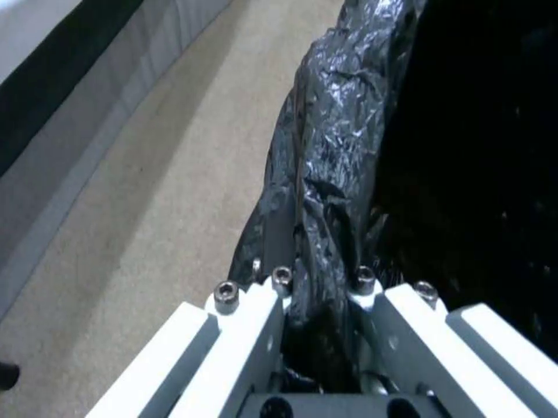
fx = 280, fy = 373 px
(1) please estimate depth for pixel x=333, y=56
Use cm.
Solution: 12.5 centimeters.
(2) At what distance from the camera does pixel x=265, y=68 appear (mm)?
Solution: 703 millimeters.
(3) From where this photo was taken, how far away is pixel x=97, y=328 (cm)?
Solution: 42.7 centimeters.
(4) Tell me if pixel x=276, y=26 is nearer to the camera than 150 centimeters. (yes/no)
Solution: Yes.
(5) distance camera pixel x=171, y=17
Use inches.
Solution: 25.2 inches.
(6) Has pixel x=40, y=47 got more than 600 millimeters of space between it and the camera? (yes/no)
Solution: No.
